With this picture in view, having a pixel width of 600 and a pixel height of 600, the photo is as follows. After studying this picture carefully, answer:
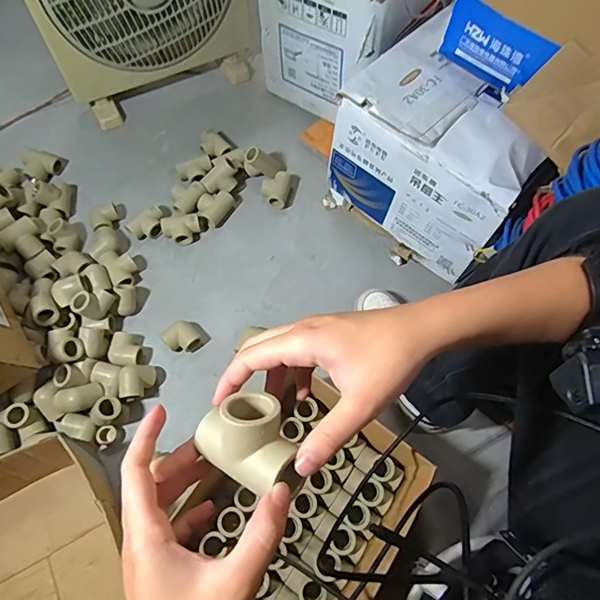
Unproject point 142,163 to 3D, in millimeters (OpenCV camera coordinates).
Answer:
(-303, -264, 836)

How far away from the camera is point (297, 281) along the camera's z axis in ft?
2.485

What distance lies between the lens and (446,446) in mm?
649

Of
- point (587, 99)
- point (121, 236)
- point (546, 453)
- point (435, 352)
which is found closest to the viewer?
point (435, 352)

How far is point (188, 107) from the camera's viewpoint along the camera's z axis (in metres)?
0.891

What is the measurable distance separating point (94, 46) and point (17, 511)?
2.413ft

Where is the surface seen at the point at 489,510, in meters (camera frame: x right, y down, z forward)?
(0.265, 0.294, 0.605)

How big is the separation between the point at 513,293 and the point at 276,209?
61.6cm

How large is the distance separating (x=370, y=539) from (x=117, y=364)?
17.13 inches

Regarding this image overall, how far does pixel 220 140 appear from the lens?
82.5cm

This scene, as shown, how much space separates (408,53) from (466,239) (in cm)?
29.4

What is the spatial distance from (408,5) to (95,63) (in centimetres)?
53.3

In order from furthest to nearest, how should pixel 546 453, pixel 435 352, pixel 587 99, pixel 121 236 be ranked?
pixel 121 236
pixel 587 99
pixel 546 453
pixel 435 352

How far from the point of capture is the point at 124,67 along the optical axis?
2.601ft

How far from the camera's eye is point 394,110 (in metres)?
0.599

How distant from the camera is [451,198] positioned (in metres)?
0.605

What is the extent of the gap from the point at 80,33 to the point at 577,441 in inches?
34.43

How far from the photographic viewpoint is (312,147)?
86.1 centimetres

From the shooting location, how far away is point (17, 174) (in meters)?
0.784

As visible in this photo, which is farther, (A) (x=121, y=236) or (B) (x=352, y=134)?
(A) (x=121, y=236)

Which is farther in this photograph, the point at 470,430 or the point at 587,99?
the point at 470,430

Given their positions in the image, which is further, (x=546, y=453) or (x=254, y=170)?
(x=254, y=170)

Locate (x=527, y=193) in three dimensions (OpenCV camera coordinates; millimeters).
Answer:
(317, -148, 605)
